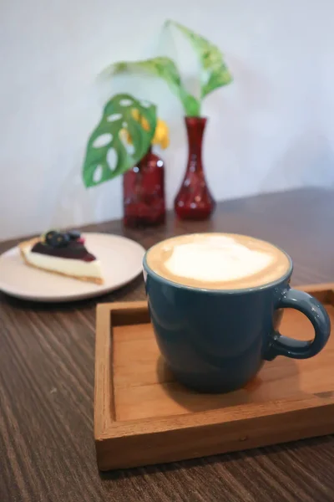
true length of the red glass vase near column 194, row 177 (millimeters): 126
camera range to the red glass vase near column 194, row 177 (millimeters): 823
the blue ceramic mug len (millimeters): 121
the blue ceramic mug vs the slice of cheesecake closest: blue ceramic mug
